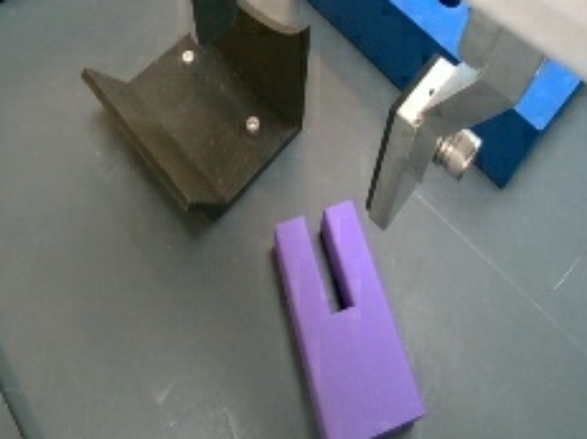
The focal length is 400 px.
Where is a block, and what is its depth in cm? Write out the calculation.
Location: (359, 374)
Opposite edges: (299, 342), (391, 312)
Apparent span = sqrt((391 - 299)**2 + (342 - 312)**2) = 97 px
Physical span ~ 5.3 cm
Depth = focal length * physical span / apparent span = 400 * 5.3 / 97 = 21.9 cm
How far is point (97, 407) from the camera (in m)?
0.22
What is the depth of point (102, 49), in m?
0.34
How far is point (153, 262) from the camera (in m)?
0.26
